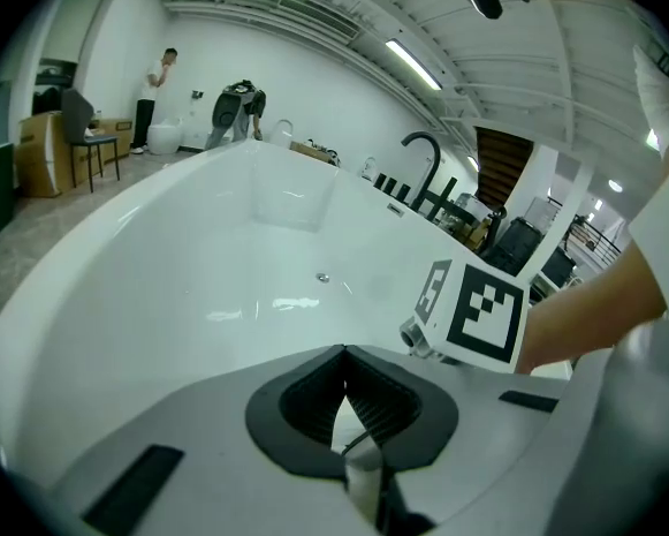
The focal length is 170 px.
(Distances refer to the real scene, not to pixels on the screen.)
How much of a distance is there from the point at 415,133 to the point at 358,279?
65.1 cm

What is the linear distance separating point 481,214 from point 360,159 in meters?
2.642

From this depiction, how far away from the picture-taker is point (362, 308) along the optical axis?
2.478 ft

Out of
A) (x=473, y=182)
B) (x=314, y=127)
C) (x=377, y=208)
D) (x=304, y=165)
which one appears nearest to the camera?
(x=377, y=208)

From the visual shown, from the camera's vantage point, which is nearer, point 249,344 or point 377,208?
point 249,344

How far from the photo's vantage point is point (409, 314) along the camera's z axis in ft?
1.941

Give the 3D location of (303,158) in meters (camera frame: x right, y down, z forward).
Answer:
(-0.211, -0.723, 1.026)

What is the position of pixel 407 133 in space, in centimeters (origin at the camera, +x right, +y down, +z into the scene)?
(168.4, -317.0, 325.1)

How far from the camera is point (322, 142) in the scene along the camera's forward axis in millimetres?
2923

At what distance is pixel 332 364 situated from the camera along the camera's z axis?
0.096 metres

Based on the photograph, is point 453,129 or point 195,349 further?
point 453,129

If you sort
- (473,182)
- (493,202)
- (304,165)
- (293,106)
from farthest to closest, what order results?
(473,182)
(493,202)
(293,106)
(304,165)

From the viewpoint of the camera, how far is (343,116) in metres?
2.710

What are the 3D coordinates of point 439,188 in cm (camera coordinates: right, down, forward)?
(322.9, -245.3, 456.0)

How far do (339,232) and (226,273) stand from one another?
66.5 cm

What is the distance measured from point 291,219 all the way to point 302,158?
0.418 m

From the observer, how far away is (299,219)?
112.8 centimetres

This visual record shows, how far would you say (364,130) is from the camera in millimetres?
2992

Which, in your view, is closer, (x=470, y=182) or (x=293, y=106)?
(x=293, y=106)

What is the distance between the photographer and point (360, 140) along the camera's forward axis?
10.186 ft

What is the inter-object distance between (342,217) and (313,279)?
1.504 feet

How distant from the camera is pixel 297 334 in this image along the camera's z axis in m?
0.540

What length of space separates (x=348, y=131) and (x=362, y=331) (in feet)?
12.282
